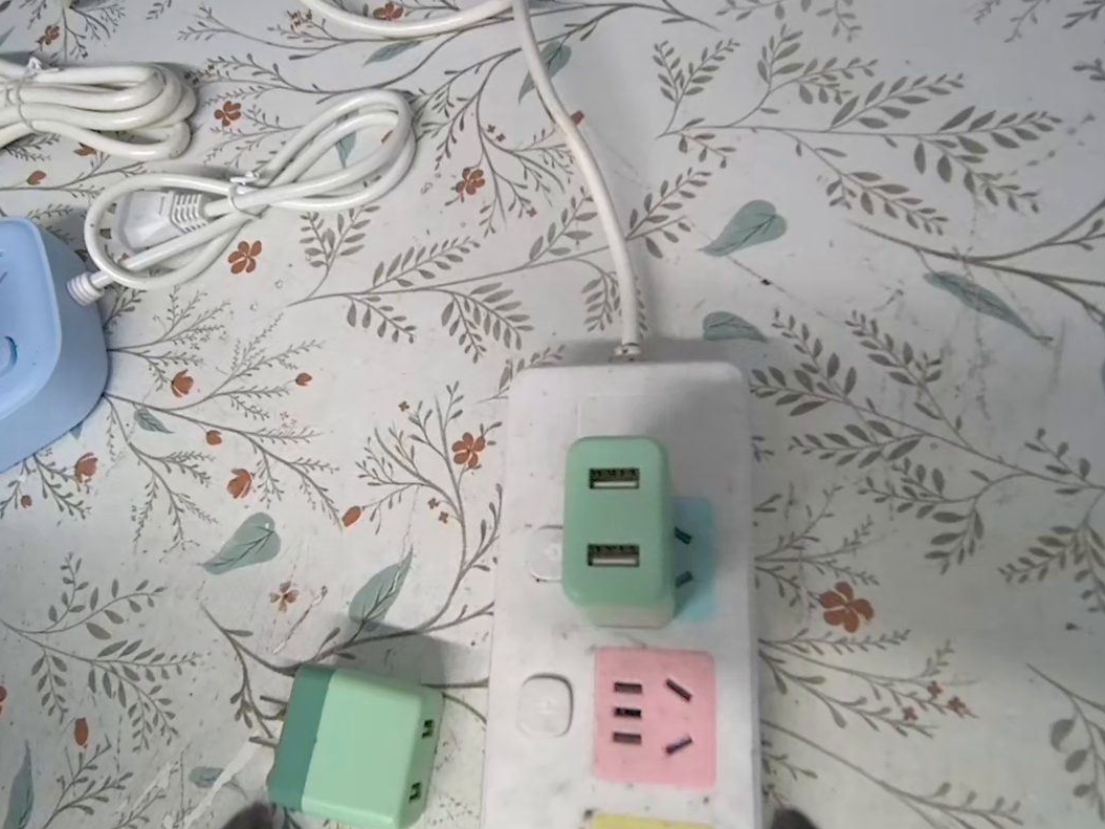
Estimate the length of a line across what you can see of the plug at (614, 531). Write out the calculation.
Real span ~ 2.6 cm
Edge pixels: (562, 531), (671, 531)
Span in pixels = 671 - 562 = 109 px
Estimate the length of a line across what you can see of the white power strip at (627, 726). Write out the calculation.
Real span ~ 7.6 cm
Edge pixels: (488, 726), (757, 726)
Span in pixels = 757 - 488 = 269 px
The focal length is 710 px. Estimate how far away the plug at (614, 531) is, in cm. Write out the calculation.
Distance = focal length * real span / span in pixels = 710 * 2.6 / 109 = 16.9 cm
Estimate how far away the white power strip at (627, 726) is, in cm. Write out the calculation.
Distance = focal length * real span / span in pixels = 710 * 7.6 / 269 = 20.1 cm
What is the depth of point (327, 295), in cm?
30.5
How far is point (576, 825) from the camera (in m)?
0.196
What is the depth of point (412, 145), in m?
0.312
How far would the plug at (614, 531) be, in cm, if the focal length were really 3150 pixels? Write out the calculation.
Distance = focal length * real span / span in pixels = 3150 * 2.6 / 109 = 75.1 cm
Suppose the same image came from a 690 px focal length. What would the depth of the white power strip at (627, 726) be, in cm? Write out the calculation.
Distance = focal length * real span / span in pixels = 690 * 7.6 / 269 = 19.5 cm
